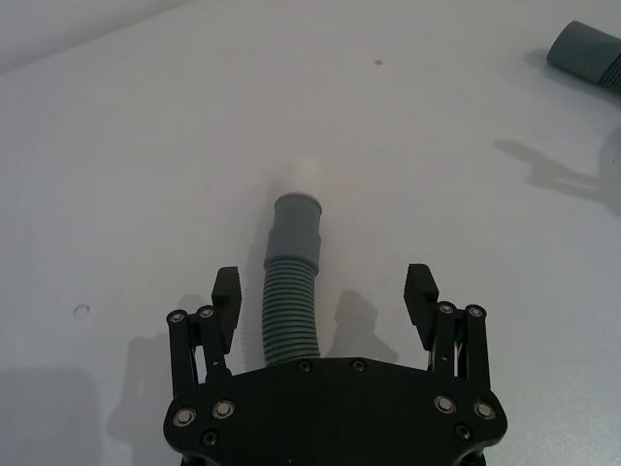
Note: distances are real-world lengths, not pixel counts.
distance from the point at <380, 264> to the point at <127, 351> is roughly 12.0 centimeters
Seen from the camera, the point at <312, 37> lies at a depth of 27.9 centimeters.
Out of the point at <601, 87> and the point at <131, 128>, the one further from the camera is the point at <601, 87>.
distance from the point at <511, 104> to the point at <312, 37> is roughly 14.9 centimeters
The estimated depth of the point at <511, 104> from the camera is 26.3 centimeters.
